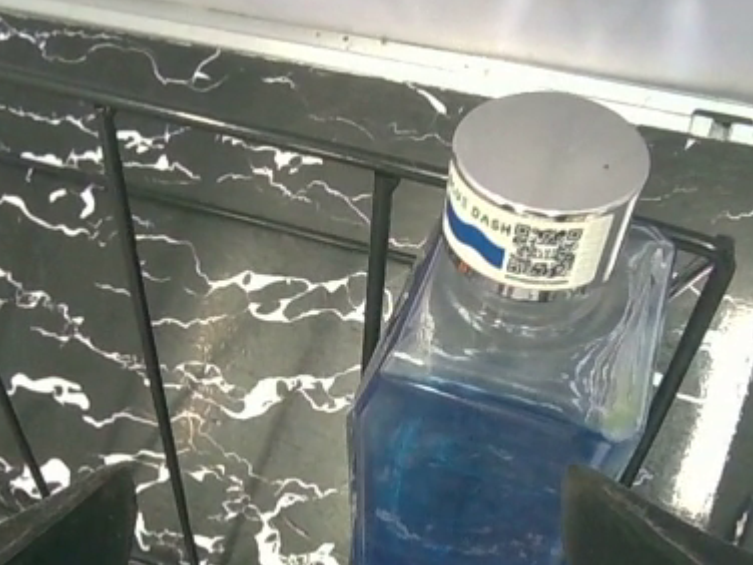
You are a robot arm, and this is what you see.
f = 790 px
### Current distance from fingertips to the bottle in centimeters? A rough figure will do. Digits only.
4

